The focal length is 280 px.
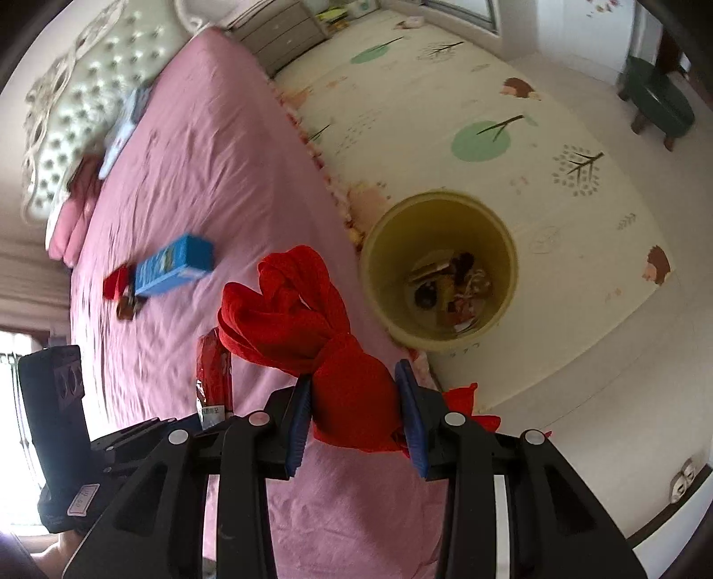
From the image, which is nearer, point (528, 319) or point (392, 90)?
point (528, 319)

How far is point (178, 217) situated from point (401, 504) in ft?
1.729

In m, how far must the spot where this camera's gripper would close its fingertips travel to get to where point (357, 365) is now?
0.028

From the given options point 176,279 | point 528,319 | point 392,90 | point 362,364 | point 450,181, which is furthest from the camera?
point 392,90

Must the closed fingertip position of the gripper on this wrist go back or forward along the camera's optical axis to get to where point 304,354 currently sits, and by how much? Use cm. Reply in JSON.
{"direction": "back", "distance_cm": 2.4}

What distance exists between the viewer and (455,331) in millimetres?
658

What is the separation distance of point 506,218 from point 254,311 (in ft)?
2.449

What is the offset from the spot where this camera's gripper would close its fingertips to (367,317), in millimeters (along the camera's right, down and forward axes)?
(16, -11, 250)

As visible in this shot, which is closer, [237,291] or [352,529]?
[237,291]

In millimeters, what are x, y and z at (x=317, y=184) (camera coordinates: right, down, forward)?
(-76, -235, 520)

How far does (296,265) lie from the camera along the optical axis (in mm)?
123

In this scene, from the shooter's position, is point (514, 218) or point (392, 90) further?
point (392, 90)

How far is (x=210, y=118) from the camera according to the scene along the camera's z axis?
404 millimetres

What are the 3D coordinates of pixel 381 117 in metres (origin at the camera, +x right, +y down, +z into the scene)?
(0.096, -0.662, 0.837)

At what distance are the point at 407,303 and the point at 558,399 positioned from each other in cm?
50.8

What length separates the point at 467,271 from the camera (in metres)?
0.654

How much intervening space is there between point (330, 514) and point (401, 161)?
893 millimetres

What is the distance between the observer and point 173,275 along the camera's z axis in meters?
0.309

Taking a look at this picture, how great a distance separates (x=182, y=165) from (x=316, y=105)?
0.825 meters

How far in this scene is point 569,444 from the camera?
1.666ft

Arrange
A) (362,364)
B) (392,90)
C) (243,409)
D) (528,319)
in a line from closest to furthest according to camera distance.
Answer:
(362,364) < (243,409) < (528,319) < (392,90)

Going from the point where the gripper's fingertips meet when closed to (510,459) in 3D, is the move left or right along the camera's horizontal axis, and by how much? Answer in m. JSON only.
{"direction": "right", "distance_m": 0.043}

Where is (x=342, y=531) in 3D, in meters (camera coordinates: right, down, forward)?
(-0.012, 0.230, 0.198)

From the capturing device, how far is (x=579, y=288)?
0.548m

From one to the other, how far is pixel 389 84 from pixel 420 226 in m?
0.738

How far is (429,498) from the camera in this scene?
0.240 m

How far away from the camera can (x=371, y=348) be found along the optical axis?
1.125 ft
